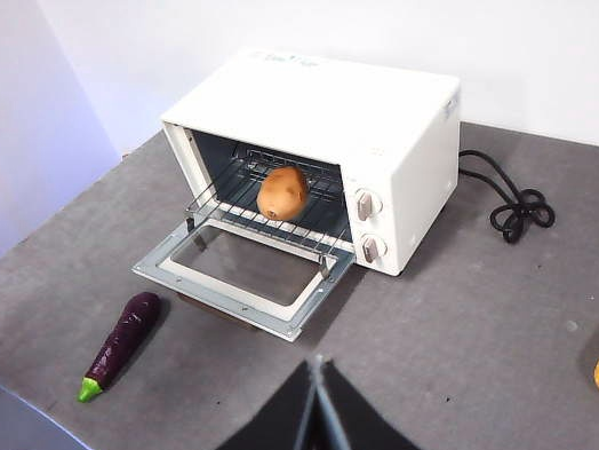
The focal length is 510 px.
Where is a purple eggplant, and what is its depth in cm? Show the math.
Position in the image: (122, 340)
Opposite edges: (90, 399), (154, 293)
Size in pixels = sqrt((154 - 90)^2 + (399 - 293)^2) = 124 px
True size ≈ 16.1 cm
Depth = focal length * true size / size in pixels = 510 * 16.1 / 124 = 66.2 cm
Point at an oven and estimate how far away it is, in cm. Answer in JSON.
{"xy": [335, 97], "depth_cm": 67.8}
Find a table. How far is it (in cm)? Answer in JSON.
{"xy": [460, 345], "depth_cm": 64.2}
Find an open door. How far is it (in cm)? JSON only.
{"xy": [242, 275], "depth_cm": 78.1}
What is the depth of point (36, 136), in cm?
153.4
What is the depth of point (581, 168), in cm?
82.0
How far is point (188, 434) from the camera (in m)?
0.620
